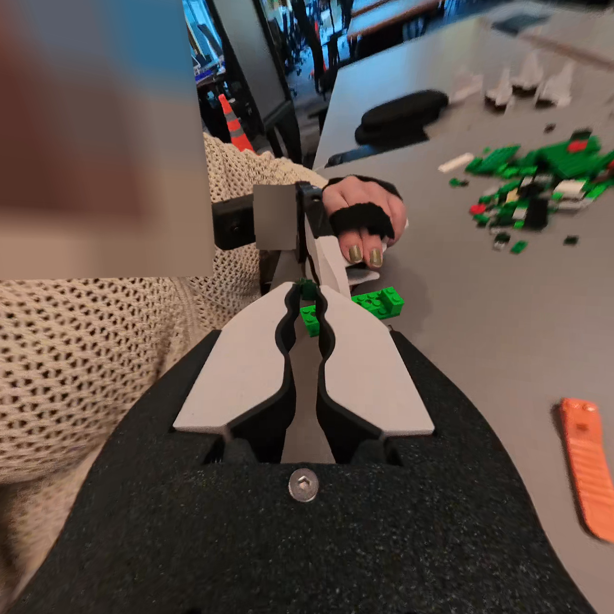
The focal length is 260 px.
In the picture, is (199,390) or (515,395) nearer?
(199,390)

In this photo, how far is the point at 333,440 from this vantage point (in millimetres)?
76

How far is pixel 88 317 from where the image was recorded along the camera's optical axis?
0.681 feet

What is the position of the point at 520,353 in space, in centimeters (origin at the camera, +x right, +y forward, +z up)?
(16.8, 20.3, -3.7)

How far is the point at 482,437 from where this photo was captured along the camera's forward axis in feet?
0.20

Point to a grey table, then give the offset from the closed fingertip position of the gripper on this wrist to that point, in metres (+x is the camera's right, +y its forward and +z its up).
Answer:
[482,332], offset (0.151, 0.079, -0.031)

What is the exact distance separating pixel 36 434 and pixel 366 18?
349.4cm

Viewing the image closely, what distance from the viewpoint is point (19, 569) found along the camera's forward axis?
8.35 inches

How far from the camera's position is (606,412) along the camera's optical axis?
0.17 metres

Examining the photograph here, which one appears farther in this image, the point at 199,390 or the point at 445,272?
the point at 445,272

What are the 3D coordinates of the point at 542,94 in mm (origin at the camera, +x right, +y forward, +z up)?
(426, 465, 383)

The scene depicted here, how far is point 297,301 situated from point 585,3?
14.147ft

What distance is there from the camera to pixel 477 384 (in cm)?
19.8

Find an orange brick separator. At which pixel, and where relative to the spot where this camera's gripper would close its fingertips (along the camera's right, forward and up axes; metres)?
(587, 465), offset (0.162, 0.005, -0.101)

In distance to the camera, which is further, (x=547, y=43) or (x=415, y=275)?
(x=547, y=43)

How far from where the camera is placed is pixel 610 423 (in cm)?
16.2

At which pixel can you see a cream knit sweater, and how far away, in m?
(99, 349), 0.207 m

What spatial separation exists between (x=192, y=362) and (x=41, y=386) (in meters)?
0.19

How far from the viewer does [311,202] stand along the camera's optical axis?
195mm

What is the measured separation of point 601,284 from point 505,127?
342 mm
